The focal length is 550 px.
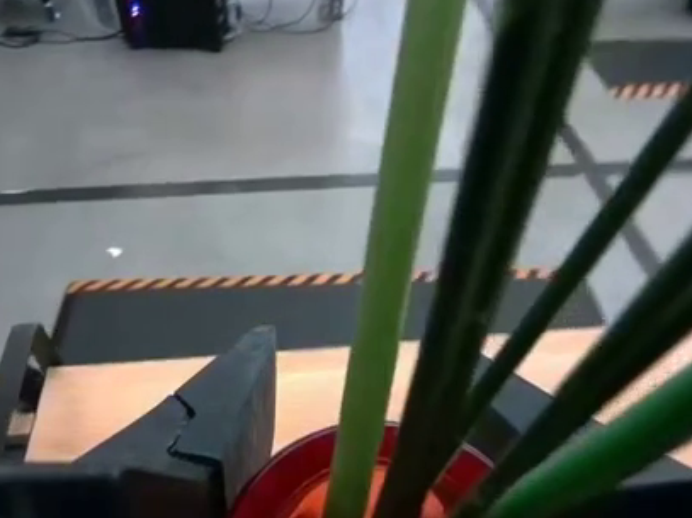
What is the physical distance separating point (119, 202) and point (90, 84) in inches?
32.95

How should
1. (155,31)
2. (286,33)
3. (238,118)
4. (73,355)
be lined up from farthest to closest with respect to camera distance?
(286,33) > (155,31) > (238,118) > (73,355)

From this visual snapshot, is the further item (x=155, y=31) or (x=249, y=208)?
(x=155, y=31)

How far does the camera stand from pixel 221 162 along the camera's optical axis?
199.1 centimetres

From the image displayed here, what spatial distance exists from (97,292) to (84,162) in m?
0.650

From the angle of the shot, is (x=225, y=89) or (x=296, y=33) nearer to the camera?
(x=225, y=89)

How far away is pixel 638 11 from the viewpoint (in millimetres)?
2933

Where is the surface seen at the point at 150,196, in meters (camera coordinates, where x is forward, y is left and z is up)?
(1.853, 0.674, 0.217)

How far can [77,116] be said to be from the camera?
7.095ft

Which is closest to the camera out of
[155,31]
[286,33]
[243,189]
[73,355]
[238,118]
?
[73,355]

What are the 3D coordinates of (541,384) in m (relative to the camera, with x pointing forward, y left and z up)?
(0.246, -0.085, -0.055)

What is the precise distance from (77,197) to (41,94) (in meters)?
0.756

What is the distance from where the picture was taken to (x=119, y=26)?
2.525 metres

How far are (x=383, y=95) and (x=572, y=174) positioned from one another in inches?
32.42

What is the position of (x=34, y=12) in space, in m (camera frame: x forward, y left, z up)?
(2.766, 1.634, 1.297)

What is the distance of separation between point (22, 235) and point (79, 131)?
0.576m

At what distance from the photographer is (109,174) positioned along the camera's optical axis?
6.302 feet

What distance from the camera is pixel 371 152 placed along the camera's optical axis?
2.063 metres

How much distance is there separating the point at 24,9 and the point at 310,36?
1.550 m

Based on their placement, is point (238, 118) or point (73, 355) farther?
point (238, 118)

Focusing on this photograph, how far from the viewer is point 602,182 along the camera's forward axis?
6.398 ft

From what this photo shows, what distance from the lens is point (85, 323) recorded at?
148.9cm

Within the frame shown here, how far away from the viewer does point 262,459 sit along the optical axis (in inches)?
3.46
